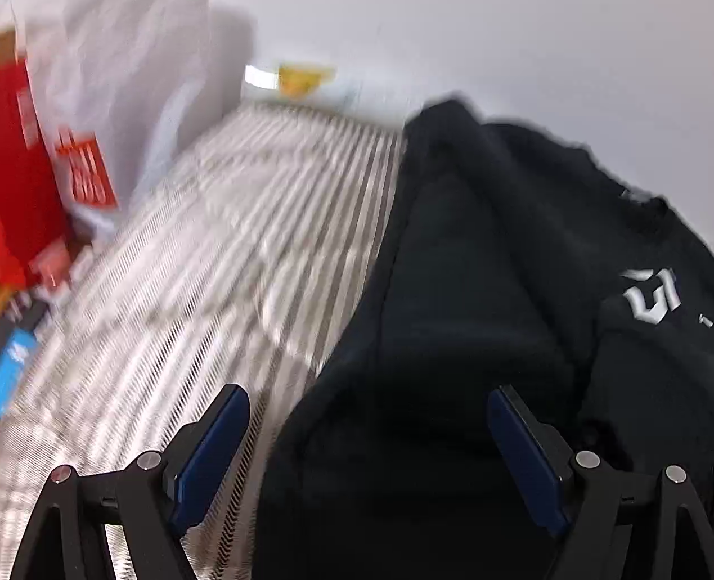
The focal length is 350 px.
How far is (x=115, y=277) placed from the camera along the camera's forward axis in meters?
0.137

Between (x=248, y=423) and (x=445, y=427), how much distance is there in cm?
6.8

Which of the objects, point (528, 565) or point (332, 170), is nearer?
point (528, 565)

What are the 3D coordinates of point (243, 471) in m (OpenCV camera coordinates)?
(-0.038, 0.060, 0.099)

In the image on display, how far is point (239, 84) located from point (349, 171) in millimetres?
186

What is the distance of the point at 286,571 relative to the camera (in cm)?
7.5

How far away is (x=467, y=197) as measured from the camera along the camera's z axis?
17.0 centimetres

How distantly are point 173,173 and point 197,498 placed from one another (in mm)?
204

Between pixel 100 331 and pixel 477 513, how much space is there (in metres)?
0.163

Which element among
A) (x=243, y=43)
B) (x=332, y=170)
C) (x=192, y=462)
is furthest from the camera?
(x=243, y=43)

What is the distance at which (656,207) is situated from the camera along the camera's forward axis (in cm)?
30.1

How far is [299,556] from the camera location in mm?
79

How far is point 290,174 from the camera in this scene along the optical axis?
22.1cm

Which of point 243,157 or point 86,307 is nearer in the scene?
point 86,307

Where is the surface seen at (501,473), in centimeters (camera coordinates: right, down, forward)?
(5.1, 6.6, 10.3)

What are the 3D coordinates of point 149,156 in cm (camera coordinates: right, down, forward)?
(-20.4, -13.0, 27.6)

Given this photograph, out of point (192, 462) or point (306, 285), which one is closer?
point (192, 462)

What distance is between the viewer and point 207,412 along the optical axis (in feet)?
0.302

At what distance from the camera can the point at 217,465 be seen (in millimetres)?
83

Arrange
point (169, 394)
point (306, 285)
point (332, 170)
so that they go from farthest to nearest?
1. point (332, 170)
2. point (306, 285)
3. point (169, 394)

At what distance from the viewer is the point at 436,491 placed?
0.326ft

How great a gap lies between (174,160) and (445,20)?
11.82 inches

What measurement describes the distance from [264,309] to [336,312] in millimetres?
32
